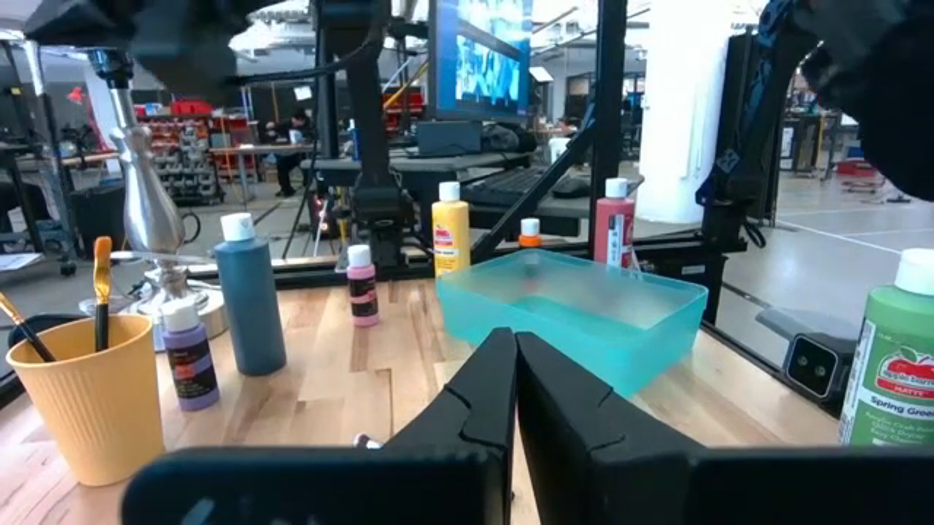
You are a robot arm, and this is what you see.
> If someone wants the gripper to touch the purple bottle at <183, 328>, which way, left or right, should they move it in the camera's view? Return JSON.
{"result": "left"}
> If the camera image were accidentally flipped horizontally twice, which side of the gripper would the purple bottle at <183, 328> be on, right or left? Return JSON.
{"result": "left"}
